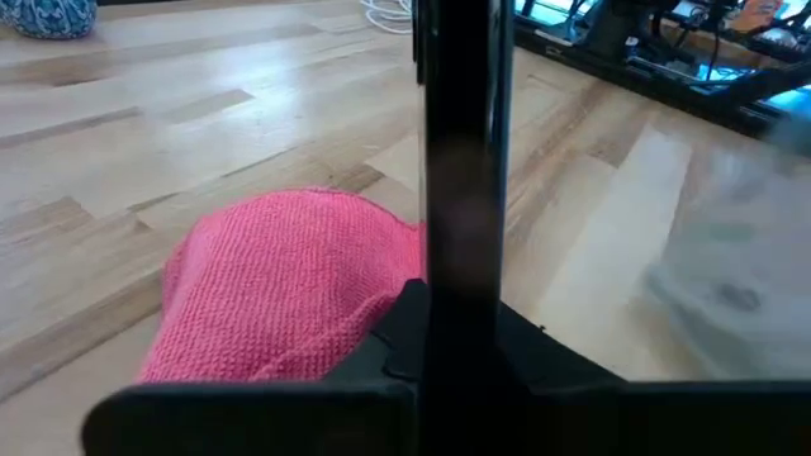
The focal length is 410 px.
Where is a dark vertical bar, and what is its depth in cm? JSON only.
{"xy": [469, 37], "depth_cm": 6.0}
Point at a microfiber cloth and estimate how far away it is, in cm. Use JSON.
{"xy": [288, 271], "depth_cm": 13.4}
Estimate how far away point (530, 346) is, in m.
0.07
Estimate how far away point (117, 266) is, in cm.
16.8
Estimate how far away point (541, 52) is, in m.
0.53
